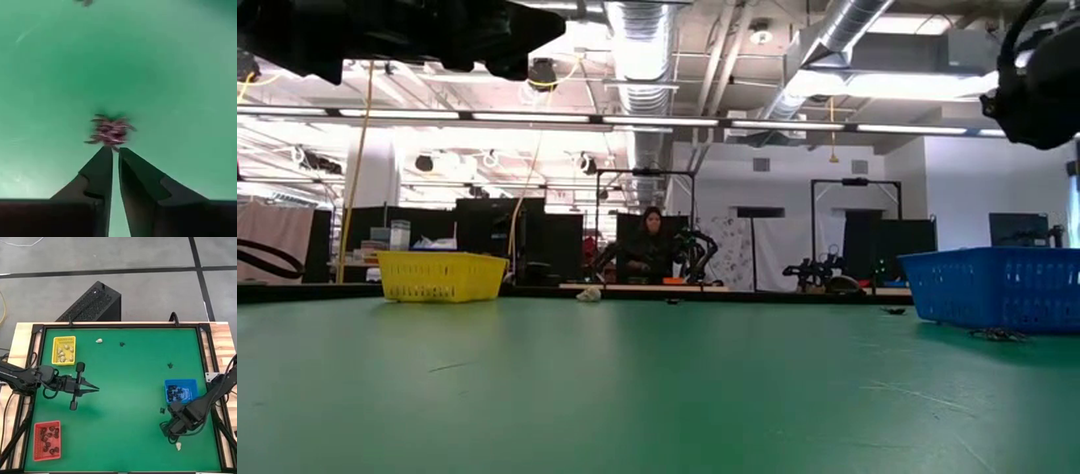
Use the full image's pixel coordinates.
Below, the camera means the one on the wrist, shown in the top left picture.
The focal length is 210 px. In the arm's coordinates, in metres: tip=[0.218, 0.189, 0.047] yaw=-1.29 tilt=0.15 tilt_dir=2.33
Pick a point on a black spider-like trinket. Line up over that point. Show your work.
Black spider-like trinket: at (110, 130)
Going straight down, the gripper lands at: (119, 122)
Offset right in the picture ≈ -0.006 m
Offset up in the picture ≈ -0.007 m
Picture right, in the arm's axes = (cos(yaw), sin(yaw)) = (cos(-1.29), sin(-1.29)) = (0.277, -0.961)
Picture up, in the arm's axes = (-sin(yaw), cos(yaw)) = (0.961, 0.277)
Move = offset right × picture right + offset up × picture up = -0.006 × (0.277, -0.961) + (-0.007) × (0.961, 0.277) = (-0.008, 0.004) m
New position = tip + move = (0.218, 0.189) + (-0.008, 0.004) = (0.210, 0.193) m
Distance to move = √((-0.008)² + 0.004²) = 0.009 m
Lined up already (within 0.02 m)? 0.009 < 0.02, so yes
